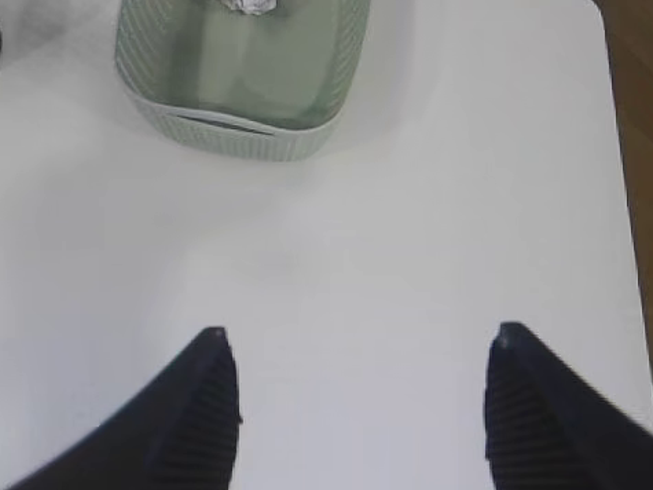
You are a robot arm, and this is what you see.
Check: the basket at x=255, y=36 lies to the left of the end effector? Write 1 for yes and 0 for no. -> 1
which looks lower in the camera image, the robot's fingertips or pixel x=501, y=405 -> pixel x=501, y=405
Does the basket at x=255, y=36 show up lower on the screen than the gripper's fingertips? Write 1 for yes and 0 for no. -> 0
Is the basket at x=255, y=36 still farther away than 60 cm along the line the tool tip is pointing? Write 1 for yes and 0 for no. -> 0
